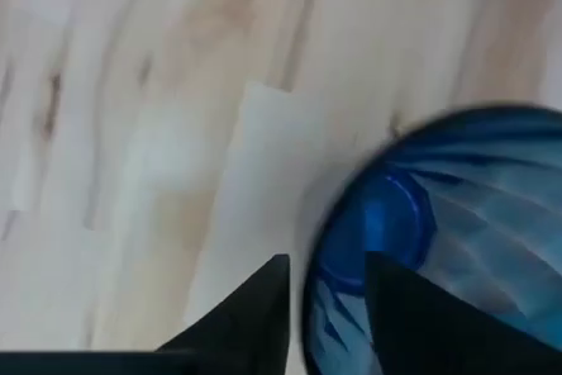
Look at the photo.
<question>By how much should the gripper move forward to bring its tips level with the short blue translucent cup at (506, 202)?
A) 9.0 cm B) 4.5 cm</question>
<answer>A) 9.0 cm</answer>
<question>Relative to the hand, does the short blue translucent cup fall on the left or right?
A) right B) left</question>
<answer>A) right</answer>
